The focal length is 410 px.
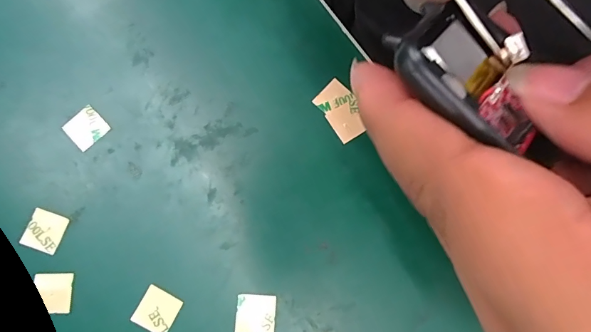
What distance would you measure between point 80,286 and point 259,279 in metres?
0.07

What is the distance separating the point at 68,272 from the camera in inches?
6.44

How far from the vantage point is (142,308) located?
0.528 feet

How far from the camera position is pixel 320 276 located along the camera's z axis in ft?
0.54

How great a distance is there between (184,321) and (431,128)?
0.410 feet

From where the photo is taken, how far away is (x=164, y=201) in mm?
171

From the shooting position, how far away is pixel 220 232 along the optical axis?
0.17 m

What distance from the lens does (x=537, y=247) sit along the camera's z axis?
0.07 m

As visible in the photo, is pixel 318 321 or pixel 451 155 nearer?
pixel 451 155

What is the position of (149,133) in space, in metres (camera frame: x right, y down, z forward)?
(-0.064, -0.014, 0.176)

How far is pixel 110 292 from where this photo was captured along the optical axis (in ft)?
0.53

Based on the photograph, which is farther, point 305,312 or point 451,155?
point 305,312

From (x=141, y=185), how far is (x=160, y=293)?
0.04m

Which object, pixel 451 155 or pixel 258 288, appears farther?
pixel 258 288

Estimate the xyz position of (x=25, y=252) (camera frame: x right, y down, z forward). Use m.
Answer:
(-0.110, 0.035, 0.165)

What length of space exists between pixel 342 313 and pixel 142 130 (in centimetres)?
11.4

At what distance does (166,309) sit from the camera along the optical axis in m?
0.16

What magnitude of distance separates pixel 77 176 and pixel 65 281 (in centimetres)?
4.3

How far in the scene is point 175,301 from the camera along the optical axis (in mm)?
162

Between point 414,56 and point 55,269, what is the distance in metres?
0.16

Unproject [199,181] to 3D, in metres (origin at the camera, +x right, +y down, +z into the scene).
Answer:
(-0.041, 0.007, 0.172)
